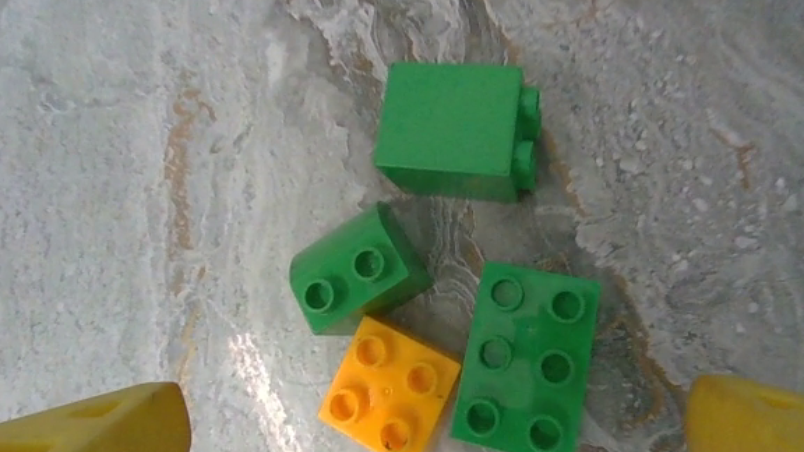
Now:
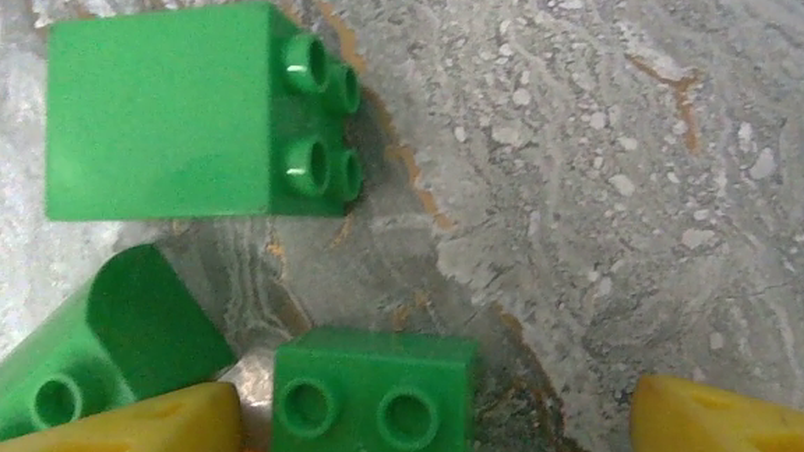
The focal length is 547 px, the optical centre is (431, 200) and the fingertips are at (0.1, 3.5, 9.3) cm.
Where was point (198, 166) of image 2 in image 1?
[468, 146]
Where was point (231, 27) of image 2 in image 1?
[496, 77]
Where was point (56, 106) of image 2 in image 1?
[387, 104]
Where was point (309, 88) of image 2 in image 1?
[532, 116]
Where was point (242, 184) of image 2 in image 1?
[493, 159]
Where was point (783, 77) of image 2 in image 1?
out of view
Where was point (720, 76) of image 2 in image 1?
[768, 148]
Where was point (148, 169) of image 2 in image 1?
[438, 143]
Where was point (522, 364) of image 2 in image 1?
[624, 307]
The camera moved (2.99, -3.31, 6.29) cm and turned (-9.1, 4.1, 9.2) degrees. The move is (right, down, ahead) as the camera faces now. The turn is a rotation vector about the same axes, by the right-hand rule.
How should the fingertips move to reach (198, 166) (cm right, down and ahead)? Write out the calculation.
In image 1: (468, 146)
Lens distortion: small
With the camera's turn undone = (468, 146) rotated by (9.1, -4.1, -9.2) degrees = (413, 54)
Disparity in x = 413 - 198 = 215 px
Pixels from centre = 413 - 431 = -18 px
Depth = (focal length * move right - pixels from centre * move ahead) / disparity = (547 * 2.99 - (-18) * 6.29) / 215 = (1635.53 - (-113.22)) / 215 = 1748.75 / 215 = 8.1 cm
Right of the camera = (x - centre x) * depth / focal length = (198 - 431) * 8.1 / 547 = -3.5 cm
Down from the camera = (y - centre y) * depth / focal length = (166 - 200) * 8.1 / 547 = -0.5 cm
From the fingertips = (right, down, depth) - fingertips = (-3.5, -0.5, 8.1) - (0.1, 3.5, 9.3) = (-3.6, -4.0, -1.2) cm
Would closing now pinch that exact spot? no
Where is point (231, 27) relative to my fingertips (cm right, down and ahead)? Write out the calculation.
In image 1: (496, 77)
Lens distortion: small
With the camera's turn undone = (496, 77) rotated by (9.1, -4.1, -9.2) degrees = (430, -24)
Disparity in x = 430 - 231 = 199 px
Pixels from centre = 430 - 431 = -1 px
Depth = (focal length * move right - pixels from centre * move ahead) / disparity = (547 * 2.99 - (-1) * 6.29) / 199 = (1635.53 - (-6.29)) / 199 = 1641.82 / 199 = 8.3 cm
Right of the camera = (x - centre x) * depth / focal length = (231 - 431) * 8.3 / 547 = -3.0 cm
Down from the camera = (y - centre y) * depth / focal length = (27 - 200) * 8.3 / 547 = -2.6 cm
From the fingertips = (right, down, depth) - fingertips = (-3.0, -2.6, 8.3) - (0.1, 3.5, 9.3) = (-3.1, -6.1, -1.0) cm
Would closing now pinch that exact spot? no
